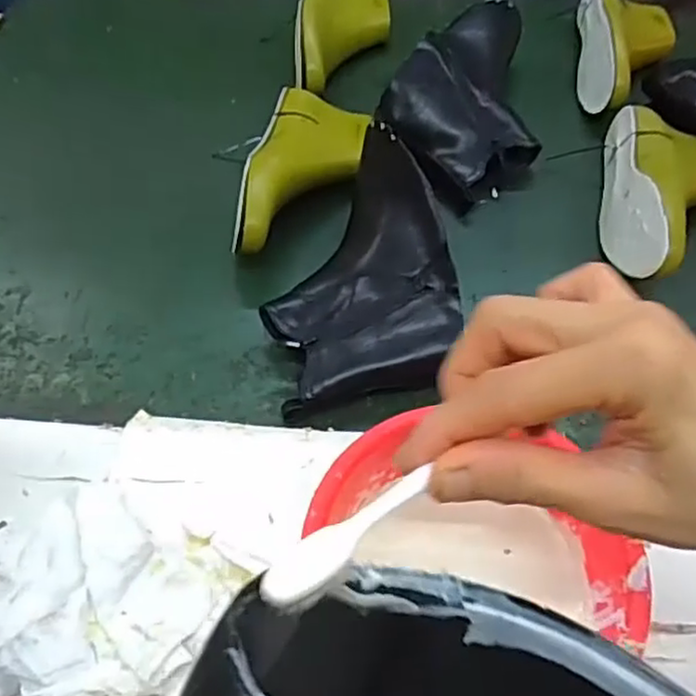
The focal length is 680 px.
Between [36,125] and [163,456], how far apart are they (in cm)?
49.1

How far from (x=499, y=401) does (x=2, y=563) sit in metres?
0.37

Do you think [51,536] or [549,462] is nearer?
[549,462]

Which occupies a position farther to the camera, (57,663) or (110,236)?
(110,236)

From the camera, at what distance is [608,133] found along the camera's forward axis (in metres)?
0.74

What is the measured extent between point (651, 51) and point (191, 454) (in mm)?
720

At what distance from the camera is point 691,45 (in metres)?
0.99

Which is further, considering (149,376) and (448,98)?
(448,98)

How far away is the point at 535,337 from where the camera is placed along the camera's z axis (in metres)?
0.24

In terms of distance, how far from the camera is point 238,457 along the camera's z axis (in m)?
0.51

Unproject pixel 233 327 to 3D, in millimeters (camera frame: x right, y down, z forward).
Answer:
(-104, -19, 619)

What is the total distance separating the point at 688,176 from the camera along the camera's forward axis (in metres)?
0.65

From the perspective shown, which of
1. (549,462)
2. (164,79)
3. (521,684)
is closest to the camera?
(549,462)

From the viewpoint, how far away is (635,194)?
625 millimetres

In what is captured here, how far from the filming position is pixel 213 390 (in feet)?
1.90

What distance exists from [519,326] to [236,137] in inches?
24.10

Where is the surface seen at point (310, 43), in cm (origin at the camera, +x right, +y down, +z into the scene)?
(-4.2, -34.4, 77.0)

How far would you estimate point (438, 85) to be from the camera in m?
0.70

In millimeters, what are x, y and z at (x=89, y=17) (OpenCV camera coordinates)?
(-356, -456, 941)

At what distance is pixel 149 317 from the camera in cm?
62.9

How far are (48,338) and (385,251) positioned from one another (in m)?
0.31

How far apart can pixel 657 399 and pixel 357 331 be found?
367mm

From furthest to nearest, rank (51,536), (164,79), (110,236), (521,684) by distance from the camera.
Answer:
(164,79) > (110,236) > (51,536) > (521,684)
